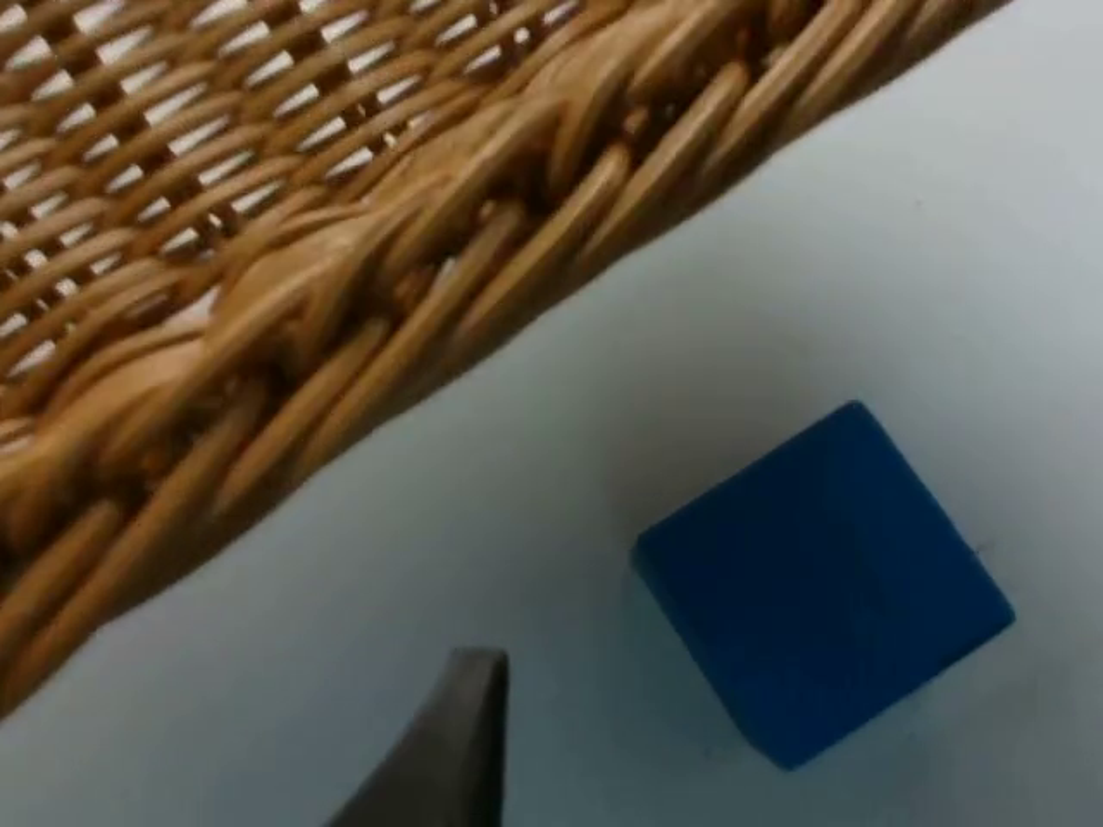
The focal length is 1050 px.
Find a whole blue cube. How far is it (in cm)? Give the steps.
Position in the image: (817, 581)
Edges: (744, 470), (897, 700)
Size in pixels = √((897 - 744)² + (700 - 470)²) = 276 px
Real size ≈ 4.8 cm
Distance = focal length · real size / size in pixels = 1050 · 4.8 / 276 = 18.3 cm
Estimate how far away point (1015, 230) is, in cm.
25.7
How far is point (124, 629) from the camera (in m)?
0.242
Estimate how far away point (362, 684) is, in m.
0.238
